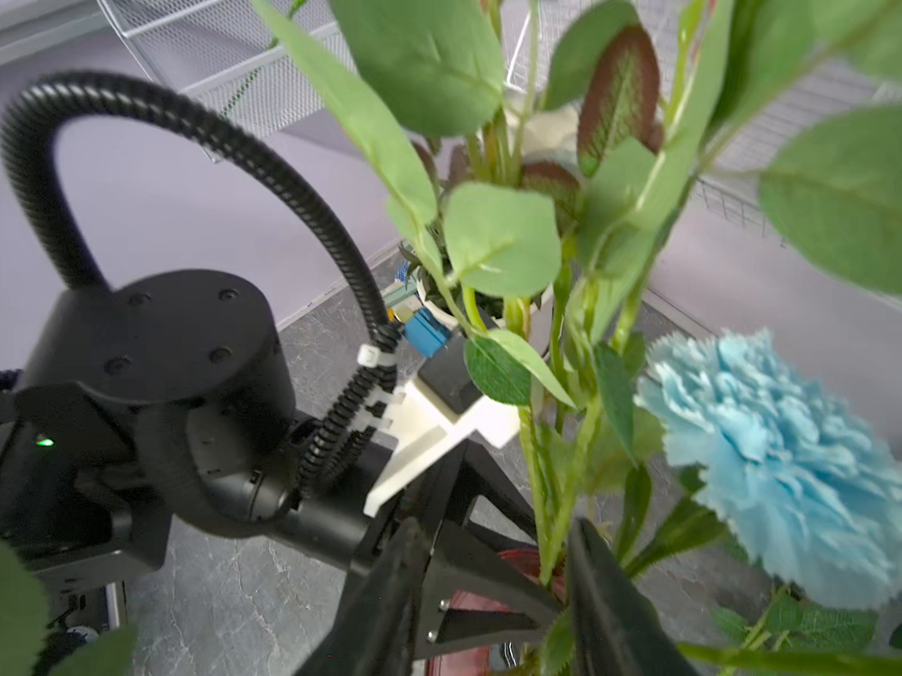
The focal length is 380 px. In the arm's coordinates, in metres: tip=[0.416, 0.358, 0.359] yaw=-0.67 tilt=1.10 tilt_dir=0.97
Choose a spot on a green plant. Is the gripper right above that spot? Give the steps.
Green plant: at (892, 191)
Where the gripper would land: (518, 581)
Error right in the image ≈ 0.075 m
Error up in the image ≈ 0.039 m
Image right, in the arm's axes = (cos(yaw), sin(yaw)) = (cos(-0.67), sin(-0.67)) = (0.784, -0.621)
Image up, in the arm's axes = (-sin(yaw), cos(yaw)) = (0.621, 0.784)
Move = error right · image right + error up · image up = 0.075 · (0.784, -0.621) + 0.039 · (0.621, 0.784) = (0.083, -0.016) m
Goal = tip + move = (0.416, 0.358) + (0.083, -0.016) = (0.499, 0.342) m
Length of the move = √(0.083² + (-0.016)²) = 0.085 m
Lined up (within 0.02 m)? 0.085 ≥ 0.02, so no
